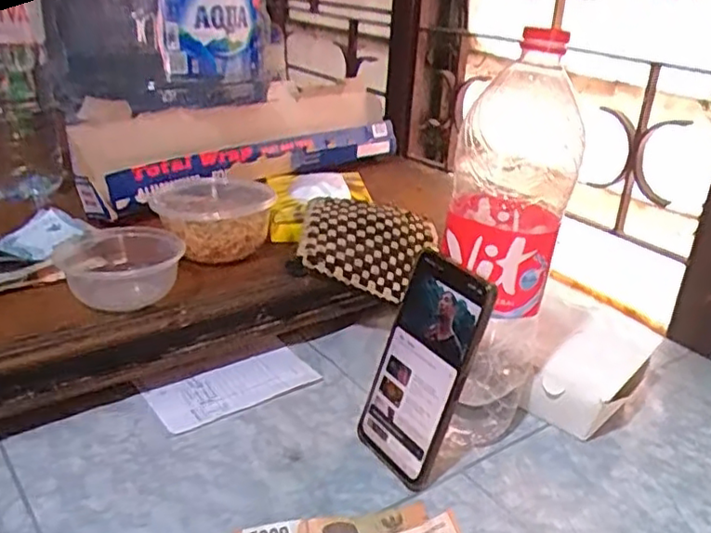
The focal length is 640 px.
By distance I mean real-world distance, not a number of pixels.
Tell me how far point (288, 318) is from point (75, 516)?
251mm

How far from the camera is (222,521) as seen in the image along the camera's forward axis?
439 mm

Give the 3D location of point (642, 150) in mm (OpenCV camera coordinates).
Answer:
(325, -131, 703)

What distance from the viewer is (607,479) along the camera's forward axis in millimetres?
489

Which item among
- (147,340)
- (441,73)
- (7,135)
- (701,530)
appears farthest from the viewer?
(441,73)

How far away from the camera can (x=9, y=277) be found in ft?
1.823

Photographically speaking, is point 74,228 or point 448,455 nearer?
point 448,455

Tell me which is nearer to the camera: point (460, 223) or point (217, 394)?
point (460, 223)

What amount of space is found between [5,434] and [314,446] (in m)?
0.234

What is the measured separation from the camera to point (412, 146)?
1.004 meters

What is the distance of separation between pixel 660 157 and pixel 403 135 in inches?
15.56

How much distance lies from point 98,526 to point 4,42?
522 mm

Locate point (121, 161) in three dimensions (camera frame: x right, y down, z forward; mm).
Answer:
(-287, -130, 802)

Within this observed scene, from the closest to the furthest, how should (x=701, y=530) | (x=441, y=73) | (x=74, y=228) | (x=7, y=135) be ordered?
(x=701, y=530) < (x=74, y=228) < (x=7, y=135) < (x=441, y=73)

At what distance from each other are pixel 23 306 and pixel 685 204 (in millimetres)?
708

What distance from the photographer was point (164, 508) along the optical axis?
0.447 metres

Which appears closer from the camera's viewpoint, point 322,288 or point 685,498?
point 685,498

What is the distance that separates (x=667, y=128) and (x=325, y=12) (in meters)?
0.672

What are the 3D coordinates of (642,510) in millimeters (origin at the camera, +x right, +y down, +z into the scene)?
(212, 180, 460)

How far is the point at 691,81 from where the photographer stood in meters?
0.679

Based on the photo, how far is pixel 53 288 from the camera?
56.2 centimetres

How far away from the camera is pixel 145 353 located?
0.544 metres

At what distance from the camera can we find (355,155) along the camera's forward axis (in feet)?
2.939
